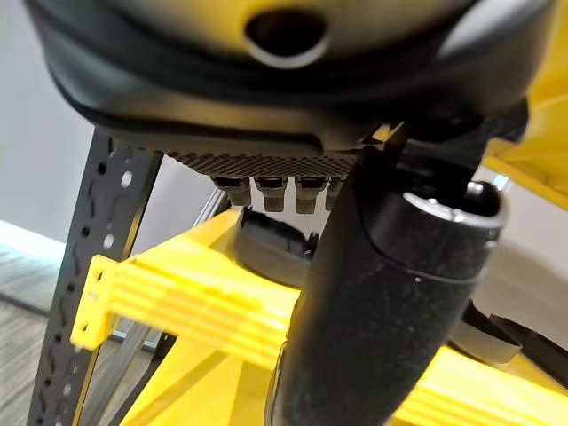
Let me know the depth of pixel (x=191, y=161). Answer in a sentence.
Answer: Pixel (x=191, y=161) lies at roughly 8.4cm from the camera.
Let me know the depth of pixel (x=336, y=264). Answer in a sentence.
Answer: Pixel (x=336, y=264) lies at roughly 8.1cm from the camera.
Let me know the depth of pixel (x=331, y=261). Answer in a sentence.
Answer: Pixel (x=331, y=261) lies at roughly 8.2cm from the camera.
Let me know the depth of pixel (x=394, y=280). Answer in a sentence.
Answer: Pixel (x=394, y=280) lies at roughly 7.5cm from the camera.
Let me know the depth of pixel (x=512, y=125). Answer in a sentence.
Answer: Pixel (x=512, y=125) lies at roughly 6.0cm from the camera.
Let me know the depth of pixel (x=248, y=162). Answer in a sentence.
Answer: Pixel (x=248, y=162) lies at roughly 9.0cm from the camera.
